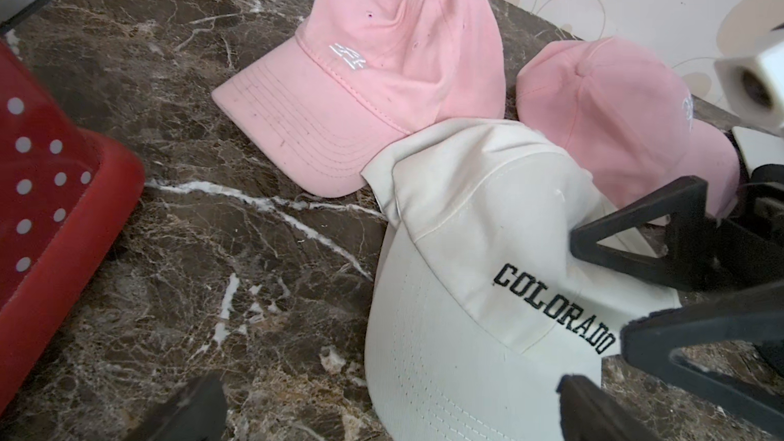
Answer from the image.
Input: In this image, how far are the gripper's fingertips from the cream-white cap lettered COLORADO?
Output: Around 127 mm
